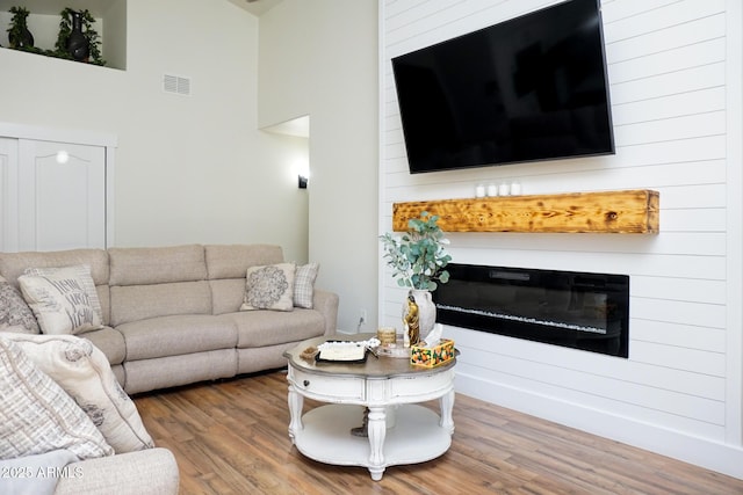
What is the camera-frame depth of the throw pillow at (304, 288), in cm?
418.8
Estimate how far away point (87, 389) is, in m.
1.16
